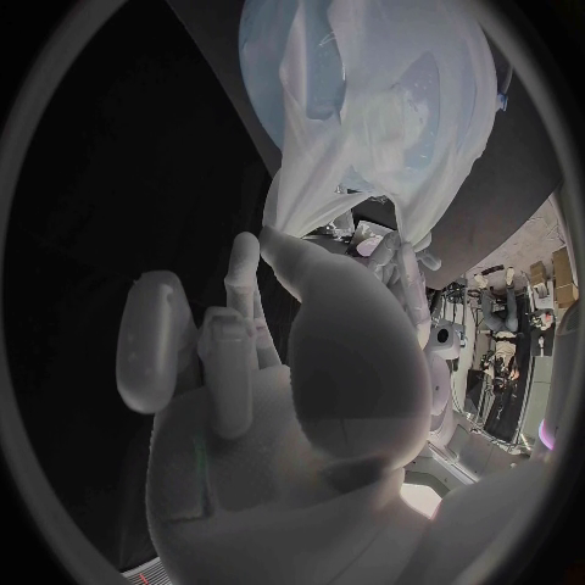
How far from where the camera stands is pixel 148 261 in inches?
14.09

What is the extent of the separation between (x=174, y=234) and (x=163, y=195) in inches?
3.96

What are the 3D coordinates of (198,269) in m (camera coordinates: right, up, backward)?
(-0.314, 0.061, -0.525)

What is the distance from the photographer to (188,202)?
0.431 meters

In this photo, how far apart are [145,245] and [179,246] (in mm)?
112

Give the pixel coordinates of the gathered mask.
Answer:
[366, 122]

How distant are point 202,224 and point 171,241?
12.4 centimetres

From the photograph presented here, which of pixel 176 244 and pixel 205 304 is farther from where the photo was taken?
pixel 205 304

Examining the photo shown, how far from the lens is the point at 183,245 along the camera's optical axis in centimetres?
45.3

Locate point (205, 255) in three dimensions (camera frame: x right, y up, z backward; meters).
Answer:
(-0.294, 0.104, -0.540)

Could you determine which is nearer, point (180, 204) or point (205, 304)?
point (180, 204)

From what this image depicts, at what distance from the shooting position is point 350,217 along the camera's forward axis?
0.383 meters

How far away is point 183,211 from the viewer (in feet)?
1.395

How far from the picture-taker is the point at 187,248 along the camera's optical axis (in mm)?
468

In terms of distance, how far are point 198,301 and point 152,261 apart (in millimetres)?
210

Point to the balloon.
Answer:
(274, 62)

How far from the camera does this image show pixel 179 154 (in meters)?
0.356

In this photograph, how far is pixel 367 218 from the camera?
387mm
